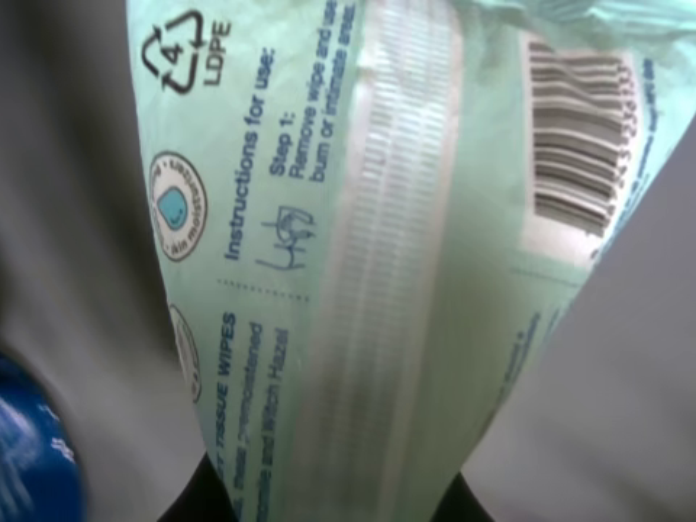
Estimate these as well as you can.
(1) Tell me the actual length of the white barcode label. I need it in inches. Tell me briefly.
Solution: 1.5in, roughly.
